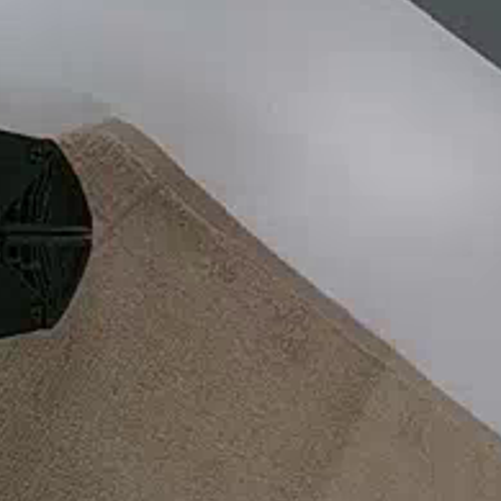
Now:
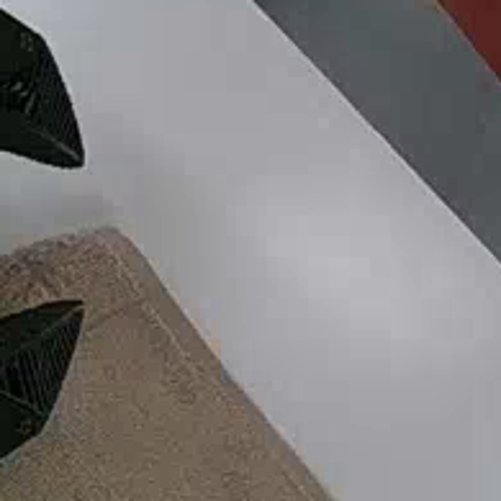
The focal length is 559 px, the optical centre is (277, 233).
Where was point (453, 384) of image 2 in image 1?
[499, 221]
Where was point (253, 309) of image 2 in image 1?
[277, 179]
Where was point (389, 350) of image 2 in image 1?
[426, 198]
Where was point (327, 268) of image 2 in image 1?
[347, 125]
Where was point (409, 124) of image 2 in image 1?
out of view
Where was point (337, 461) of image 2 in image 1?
[393, 313]
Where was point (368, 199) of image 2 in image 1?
[377, 45]
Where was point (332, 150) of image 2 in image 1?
out of view
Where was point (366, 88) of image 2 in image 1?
out of view
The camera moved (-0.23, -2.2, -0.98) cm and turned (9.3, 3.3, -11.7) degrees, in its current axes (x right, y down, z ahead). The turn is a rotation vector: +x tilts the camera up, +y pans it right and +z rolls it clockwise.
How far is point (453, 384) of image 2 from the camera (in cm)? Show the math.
Same point in image 1: (499, 221)
Lens distortion: small
Corrected for the turn = (499, 221) rotated by (-9.3, -3.3, 11.7) degrees = (455, 353)
Disparity in y = 353 - 384 = -31 px
Pixels from centre = 353 - 233 = 120 px
Depth = (focal length * move down - pixels from centre * move ahead) / disparity = (559 * (-2.2) - 120 * (-0.98)) / (-31) = (-1229.8 - (-117.6)) / (-31) = -1112.2 / (-31) = 35.9 cm
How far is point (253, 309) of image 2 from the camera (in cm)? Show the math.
Same point in image 1: (277, 179)
Lens distortion: small
Corrected for the turn = (277, 179) rotated by (-9.3, -3.3, 11.7) degrees = (247, 267)
Disparity in y = 267 - 309 = -42 px
Pixels from centre = 267 - 233 = 34 px
Depth = (focal length * move down - pixels from centre * move ahead) / disparity = (559 * (-2.2) - 34 * (-0.98)) / (-42) = (-1229.8 - (-33.32)) / (-42) = -1196.48 / (-42) = 28.5 cm
